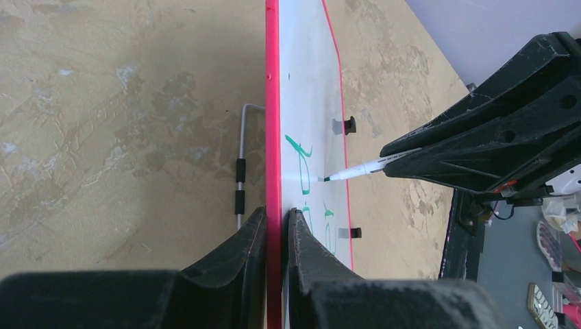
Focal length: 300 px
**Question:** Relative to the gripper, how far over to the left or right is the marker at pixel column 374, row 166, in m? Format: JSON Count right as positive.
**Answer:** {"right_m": 0.070}

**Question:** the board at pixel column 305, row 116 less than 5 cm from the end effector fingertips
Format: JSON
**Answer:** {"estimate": false}

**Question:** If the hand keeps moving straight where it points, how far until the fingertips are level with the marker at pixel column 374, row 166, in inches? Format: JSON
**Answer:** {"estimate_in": 2.8}

